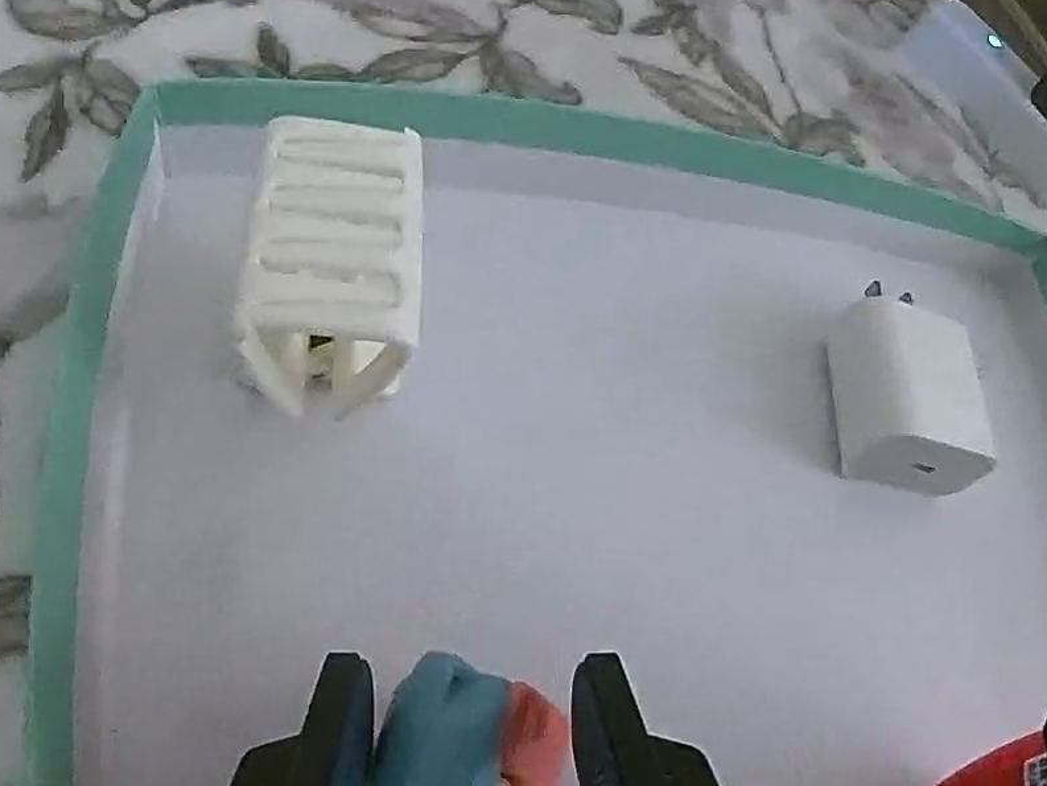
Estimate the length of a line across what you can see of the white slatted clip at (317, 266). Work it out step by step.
Physical size ≈ 3.0 cm
Endpoints: (243, 262), (421, 272)
Size in the image = √((421 − 243)² + (272 − 262)²) = 178 px
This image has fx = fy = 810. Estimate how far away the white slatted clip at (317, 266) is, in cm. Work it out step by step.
Distance from the camera = focal length × physical size / size in the image = 810 × 3.0 / 178 = 13.7 cm
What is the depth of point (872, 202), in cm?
21.8
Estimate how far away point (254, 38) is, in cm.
21.6
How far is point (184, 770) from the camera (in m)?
0.14
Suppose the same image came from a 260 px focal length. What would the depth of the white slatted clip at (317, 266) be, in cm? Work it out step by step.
Distance from the camera = focal length × physical size / size in the image = 260 × 3.0 / 178 = 4.4 cm
